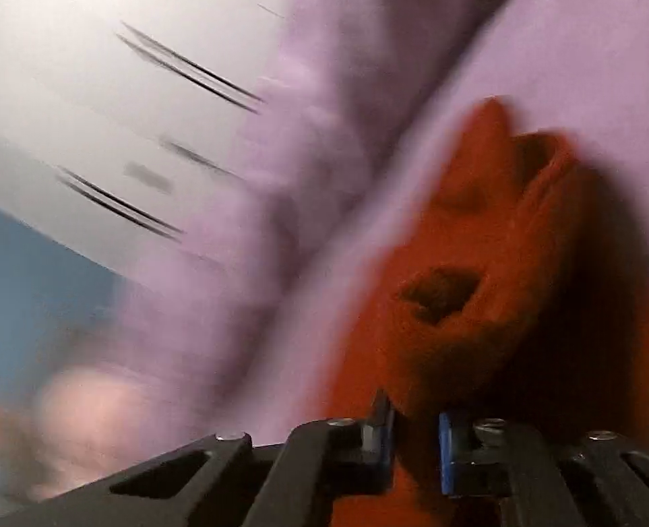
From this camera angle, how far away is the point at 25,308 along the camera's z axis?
219.7cm

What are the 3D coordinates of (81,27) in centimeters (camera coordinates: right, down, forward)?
(-113.9, -105.0, 191.4)

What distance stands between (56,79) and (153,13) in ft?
1.941

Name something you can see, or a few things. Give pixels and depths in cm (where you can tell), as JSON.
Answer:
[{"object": "white cabinet", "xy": [72, 27], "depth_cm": 191.1}, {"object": "garment", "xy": [476, 296]}]

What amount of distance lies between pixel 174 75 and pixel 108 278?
1.156 metres

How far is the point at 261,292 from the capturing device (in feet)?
2.082

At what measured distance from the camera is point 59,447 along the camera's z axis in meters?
0.992

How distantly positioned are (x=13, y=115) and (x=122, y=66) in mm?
696

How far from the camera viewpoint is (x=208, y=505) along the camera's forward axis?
0.069 metres

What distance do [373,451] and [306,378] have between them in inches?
16.44

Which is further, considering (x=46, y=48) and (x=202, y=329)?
(x=46, y=48)

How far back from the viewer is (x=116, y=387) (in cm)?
103.7

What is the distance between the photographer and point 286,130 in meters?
0.586

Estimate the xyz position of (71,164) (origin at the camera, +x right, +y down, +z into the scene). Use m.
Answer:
(-1.295, -0.497, 2.285)

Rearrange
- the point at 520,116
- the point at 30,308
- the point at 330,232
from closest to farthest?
the point at 520,116
the point at 330,232
the point at 30,308

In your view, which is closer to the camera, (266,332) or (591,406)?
(591,406)

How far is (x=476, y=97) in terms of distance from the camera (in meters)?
0.409

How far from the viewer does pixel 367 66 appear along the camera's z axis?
0.502m
